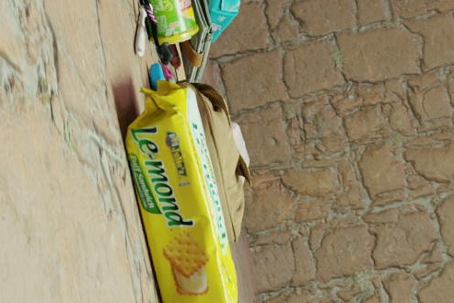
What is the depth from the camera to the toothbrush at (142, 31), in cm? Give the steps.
Edge pixels: (144, 5), (140, 57)
Physical span across the line of sight ~ 6.6 cm
Apparent span = sqrt((144 - 140)**2 + (57 - 5)**2) = 52 px
Focal length ~ 850 px
Distance from the camera = focal length * physical span / apparent span = 850 * 6.6 / 52 = 107.9 cm
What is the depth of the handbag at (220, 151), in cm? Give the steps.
Edge pixels: (184, 81), (236, 240)
Physical span across the line of sight ~ 20.7 cm
Apparent span = sqrt((236 - 184)**2 + (240 - 81)**2) = 167 px
Distance from the camera = focal length * physical span / apparent span = 850 * 20.7 / 167 = 105.4 cm
